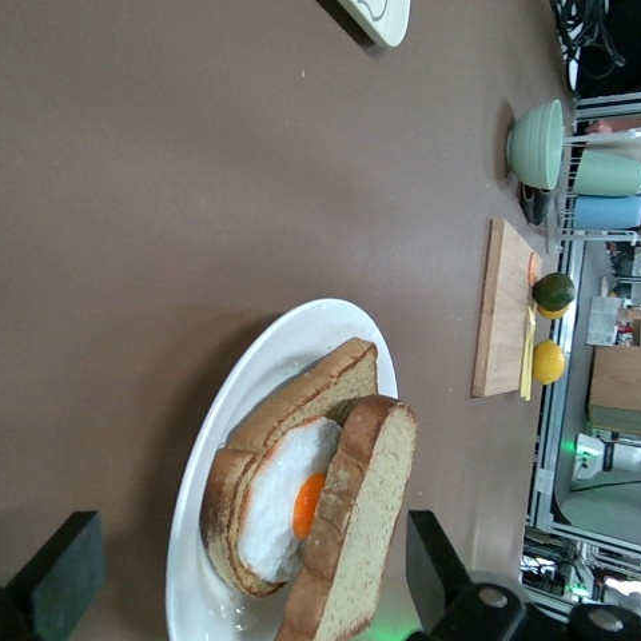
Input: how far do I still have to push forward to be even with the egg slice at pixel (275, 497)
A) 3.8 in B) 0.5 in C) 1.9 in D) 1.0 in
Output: A
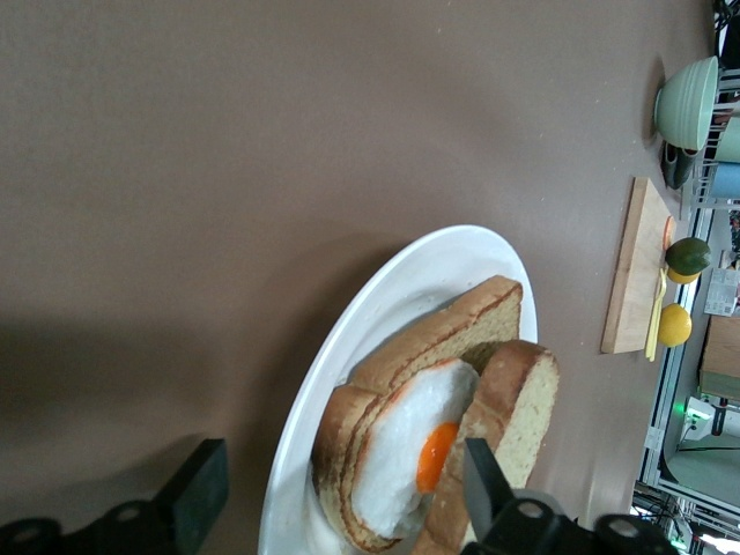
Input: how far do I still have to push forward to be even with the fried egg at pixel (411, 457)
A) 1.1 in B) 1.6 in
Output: B
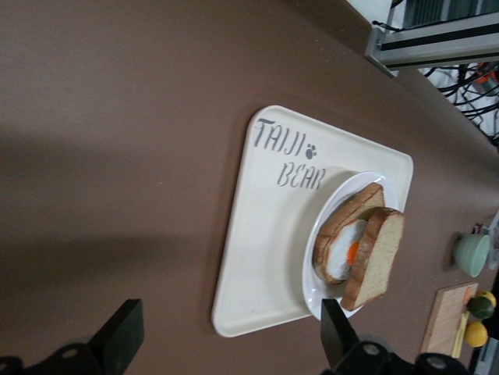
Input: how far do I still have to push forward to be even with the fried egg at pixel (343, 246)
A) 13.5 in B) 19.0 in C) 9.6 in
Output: C
